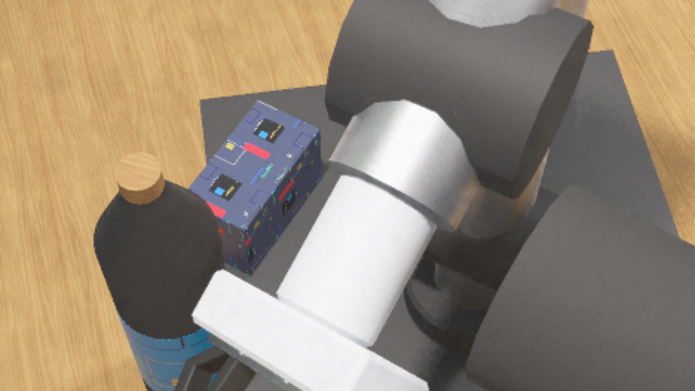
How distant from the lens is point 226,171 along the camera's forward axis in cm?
100.6

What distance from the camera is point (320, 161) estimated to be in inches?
42.19

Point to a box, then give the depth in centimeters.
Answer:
(260, 182), 100.0 centimeters

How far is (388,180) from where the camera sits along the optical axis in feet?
1.708

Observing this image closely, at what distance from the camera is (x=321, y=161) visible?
1112mm

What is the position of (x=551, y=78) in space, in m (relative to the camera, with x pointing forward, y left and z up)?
(0.506, -0.091, 0.052)

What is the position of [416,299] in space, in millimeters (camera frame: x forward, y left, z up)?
(987, -61, -92)

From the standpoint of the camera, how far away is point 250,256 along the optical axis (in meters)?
1.013

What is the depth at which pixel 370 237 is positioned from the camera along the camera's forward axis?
0.526m

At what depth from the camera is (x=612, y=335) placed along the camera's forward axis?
45.8cm

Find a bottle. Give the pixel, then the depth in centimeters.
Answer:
(158, 268), 76.0 centimeters

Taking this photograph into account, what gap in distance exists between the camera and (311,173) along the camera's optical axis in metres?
1.064
